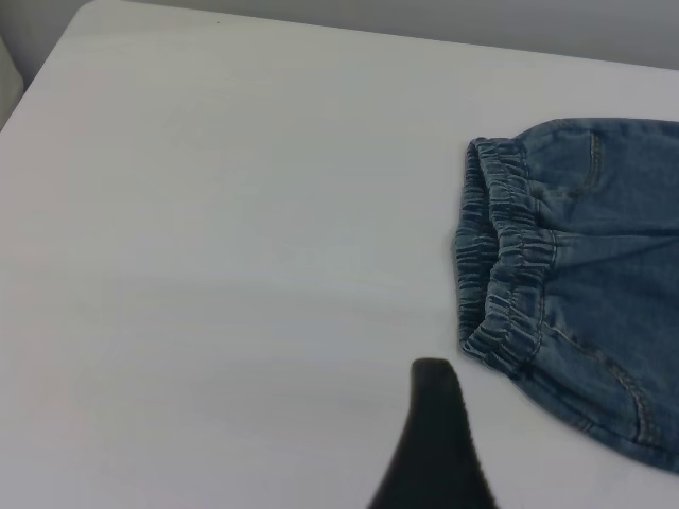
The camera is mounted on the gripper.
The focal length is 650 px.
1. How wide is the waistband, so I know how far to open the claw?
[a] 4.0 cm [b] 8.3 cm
b
